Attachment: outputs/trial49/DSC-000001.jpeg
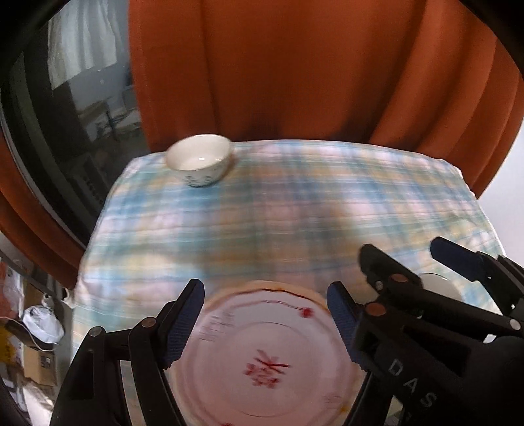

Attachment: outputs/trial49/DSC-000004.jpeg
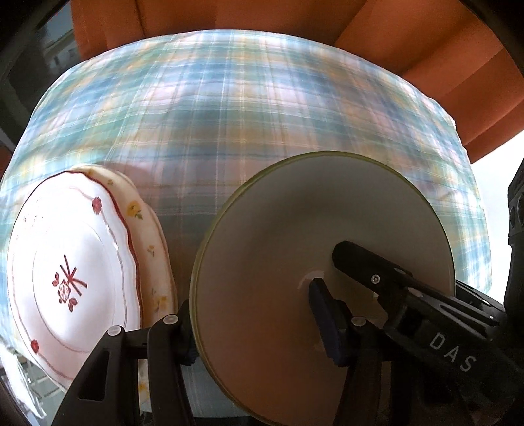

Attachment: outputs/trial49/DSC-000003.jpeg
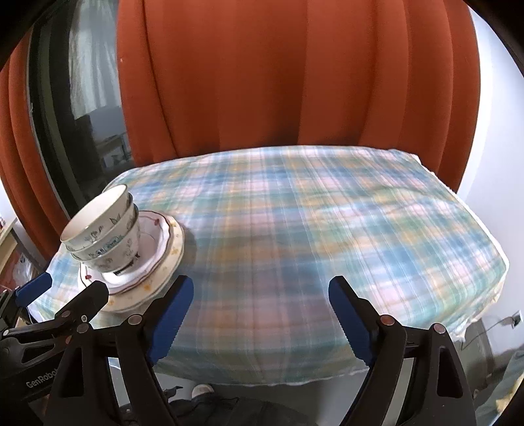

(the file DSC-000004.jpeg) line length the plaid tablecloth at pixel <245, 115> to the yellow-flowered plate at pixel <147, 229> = 16.5 cm
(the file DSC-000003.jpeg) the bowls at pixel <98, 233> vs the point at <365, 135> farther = the point at <365, 135>
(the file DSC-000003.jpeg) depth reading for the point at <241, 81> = 49.3 cm
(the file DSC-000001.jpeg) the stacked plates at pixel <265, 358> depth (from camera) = 18.7 cm
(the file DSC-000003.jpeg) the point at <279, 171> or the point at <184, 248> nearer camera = the point at <184, 248>
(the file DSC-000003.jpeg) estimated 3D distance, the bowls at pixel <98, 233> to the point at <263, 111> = 57.6 cm
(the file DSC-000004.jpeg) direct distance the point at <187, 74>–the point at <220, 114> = 10.8 cm
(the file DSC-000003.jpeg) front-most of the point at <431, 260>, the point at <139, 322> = the point at <139, 322>
